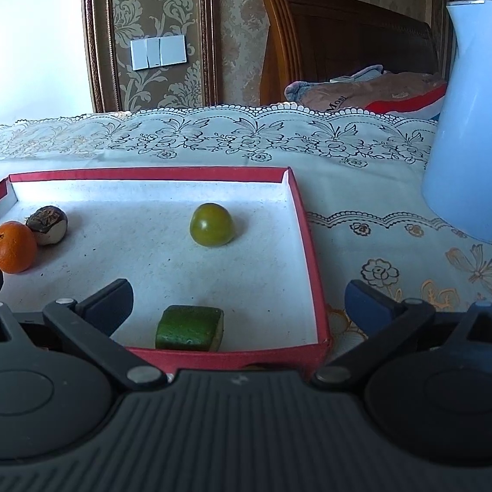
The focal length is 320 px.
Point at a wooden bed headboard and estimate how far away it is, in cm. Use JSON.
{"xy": [321, 37], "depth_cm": 114.3}
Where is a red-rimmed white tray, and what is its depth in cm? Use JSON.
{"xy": [129, 216], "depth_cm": 28.5}
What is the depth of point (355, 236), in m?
0.26
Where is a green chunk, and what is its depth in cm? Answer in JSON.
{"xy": [184, 328], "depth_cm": 14.9}
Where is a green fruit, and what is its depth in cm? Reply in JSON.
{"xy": [210, 223], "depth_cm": 23.5}
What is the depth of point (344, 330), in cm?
18.0
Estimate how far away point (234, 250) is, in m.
0.24
